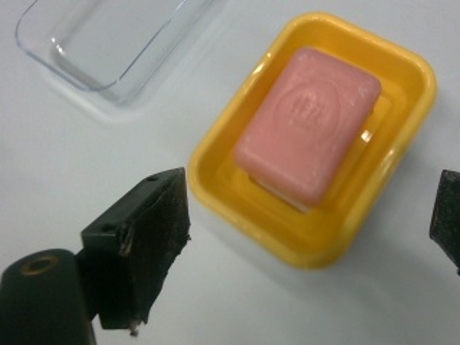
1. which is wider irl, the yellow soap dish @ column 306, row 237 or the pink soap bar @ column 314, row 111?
the yellow soap dish
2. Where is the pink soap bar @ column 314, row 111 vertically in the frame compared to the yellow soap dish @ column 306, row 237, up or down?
up
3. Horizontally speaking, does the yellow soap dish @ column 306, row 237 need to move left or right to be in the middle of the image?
left
